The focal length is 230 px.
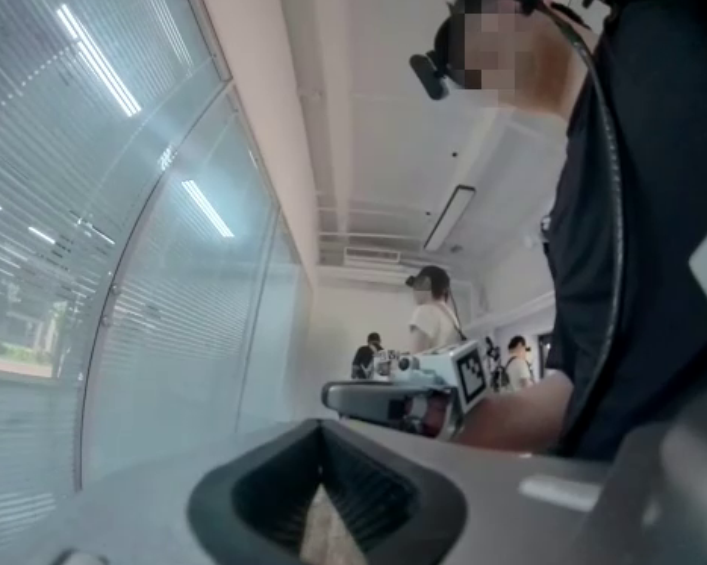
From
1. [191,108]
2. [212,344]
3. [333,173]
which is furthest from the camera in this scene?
[333,173]

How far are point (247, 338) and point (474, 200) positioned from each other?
10.831 feet

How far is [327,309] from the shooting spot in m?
3.88

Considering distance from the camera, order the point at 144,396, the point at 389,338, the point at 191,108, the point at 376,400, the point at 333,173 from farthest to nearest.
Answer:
the point at 389,338 > the point at 333,173 > the point at 191,108 > the point at 144,396 > the point at 376,400

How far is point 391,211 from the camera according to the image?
3.62m

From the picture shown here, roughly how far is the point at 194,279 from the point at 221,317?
0.32 metres

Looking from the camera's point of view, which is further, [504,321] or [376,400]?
[504,321]

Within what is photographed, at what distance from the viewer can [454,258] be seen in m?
4.27

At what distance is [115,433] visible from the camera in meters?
0.37

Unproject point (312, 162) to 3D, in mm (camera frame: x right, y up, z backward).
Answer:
(-499, 1626, -2915)

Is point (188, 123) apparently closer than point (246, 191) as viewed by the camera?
Yes

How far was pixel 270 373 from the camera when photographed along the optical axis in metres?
1.89

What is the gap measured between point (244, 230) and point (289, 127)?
1309 mm

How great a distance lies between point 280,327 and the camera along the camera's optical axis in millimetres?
2168

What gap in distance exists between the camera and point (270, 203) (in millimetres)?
1748

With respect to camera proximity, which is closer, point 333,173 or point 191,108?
point 191,108

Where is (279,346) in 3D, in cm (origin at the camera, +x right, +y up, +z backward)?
(-73.7, -64.1, -215.4)

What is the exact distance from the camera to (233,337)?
1226 mm

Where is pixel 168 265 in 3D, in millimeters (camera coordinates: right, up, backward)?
(-686, 81, -689)

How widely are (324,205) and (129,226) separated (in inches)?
132.22

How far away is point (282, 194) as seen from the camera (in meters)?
1.93

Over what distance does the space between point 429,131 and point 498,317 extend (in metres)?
2.76

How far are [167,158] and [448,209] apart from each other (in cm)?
259.9
